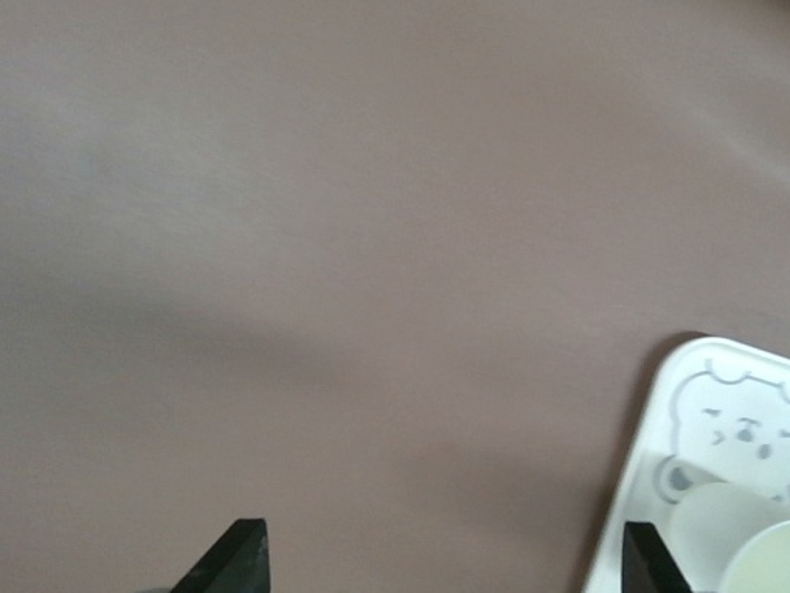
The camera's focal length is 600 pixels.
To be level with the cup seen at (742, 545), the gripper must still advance 123 mm.
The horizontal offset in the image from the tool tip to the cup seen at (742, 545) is 137 mm to the right.
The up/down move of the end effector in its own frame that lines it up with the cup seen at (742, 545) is 55 mm down.
